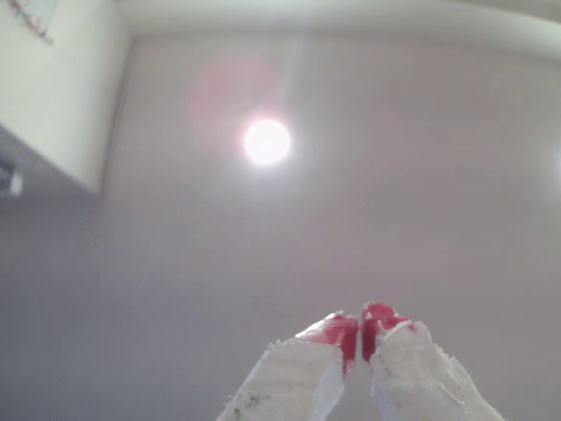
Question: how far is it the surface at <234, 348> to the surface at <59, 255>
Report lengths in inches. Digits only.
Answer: 14.4

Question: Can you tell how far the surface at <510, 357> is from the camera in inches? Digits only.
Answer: 27.4

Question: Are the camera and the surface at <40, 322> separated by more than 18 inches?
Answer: yes

